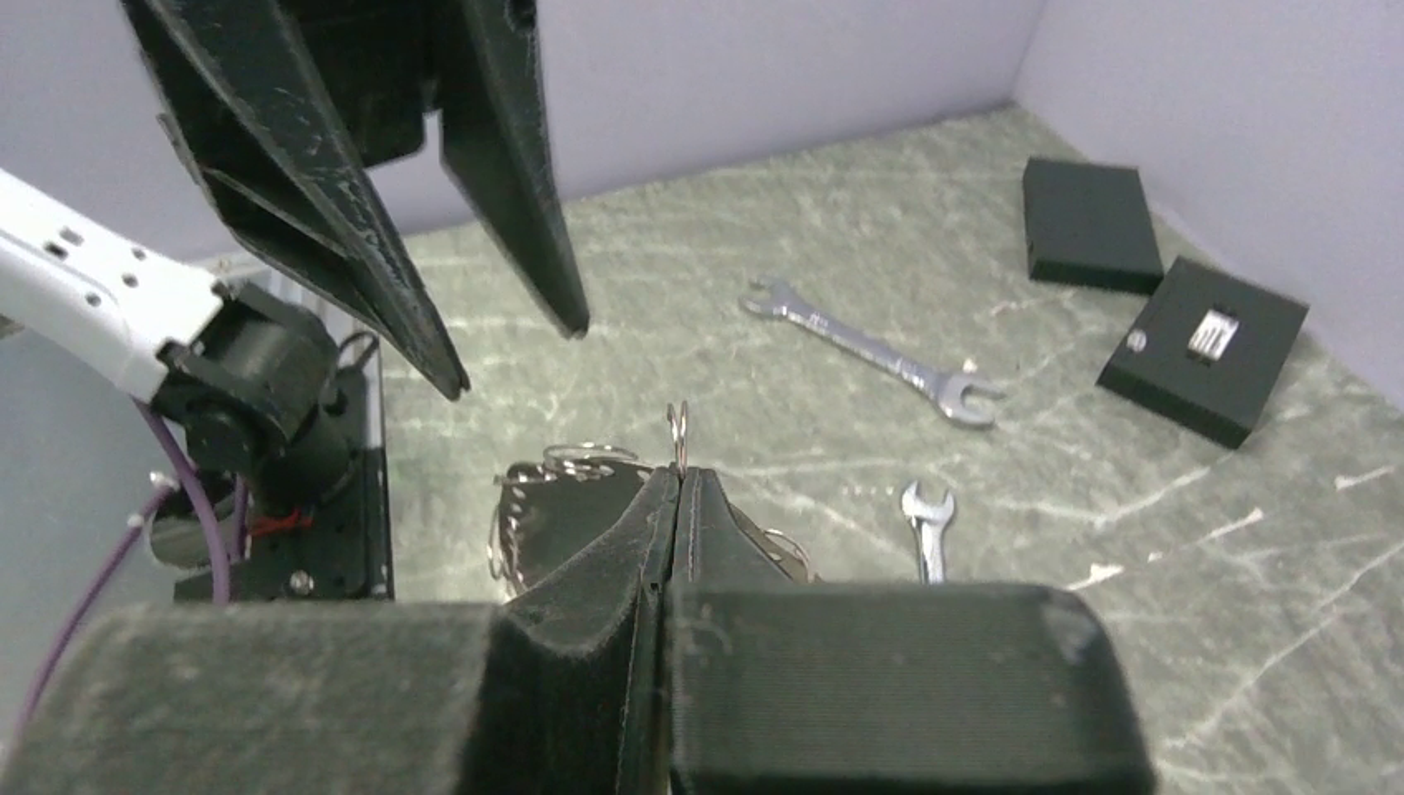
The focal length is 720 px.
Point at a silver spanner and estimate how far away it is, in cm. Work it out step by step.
Pixel: (937, 385)
Opposite edges: (760, 297), (963, 397)
Size in pixels = √((963 − 760)² + (397 − 297)²) = 226 px
Physical size ≈ 18.2 cm
Depth = focal length × physical size / size in pixels = 720 × 18.2 / 226 = 58.0 cm
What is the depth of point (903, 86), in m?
0.773
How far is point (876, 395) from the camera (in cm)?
53.7
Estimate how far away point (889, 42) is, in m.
0.727
